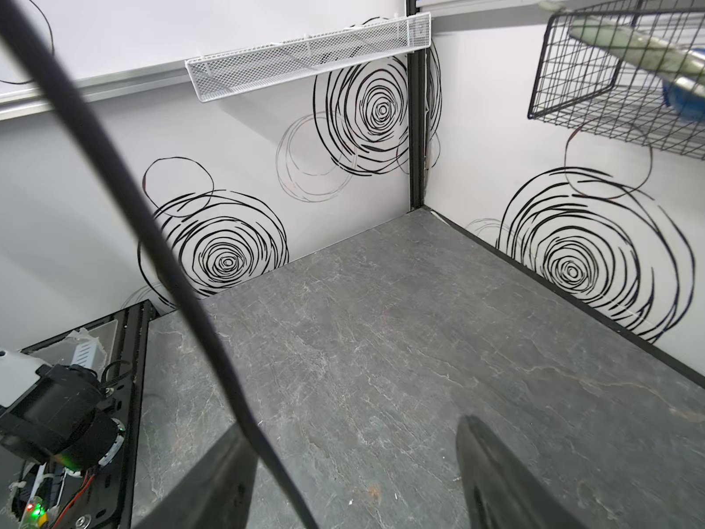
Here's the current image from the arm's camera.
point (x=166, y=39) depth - 48.5 centimeters
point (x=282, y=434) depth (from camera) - 41.4 centimeters
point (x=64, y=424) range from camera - 34.0 centimeters
